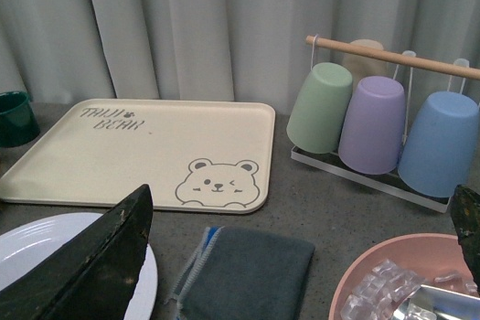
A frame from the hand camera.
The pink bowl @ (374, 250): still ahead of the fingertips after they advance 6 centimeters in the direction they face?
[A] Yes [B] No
[A] Yes
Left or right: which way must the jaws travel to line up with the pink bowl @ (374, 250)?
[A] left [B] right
[B] right
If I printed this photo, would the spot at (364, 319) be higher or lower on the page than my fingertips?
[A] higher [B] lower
[B] lower
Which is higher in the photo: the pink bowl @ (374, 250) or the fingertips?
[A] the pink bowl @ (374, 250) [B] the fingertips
[B] the fingertips
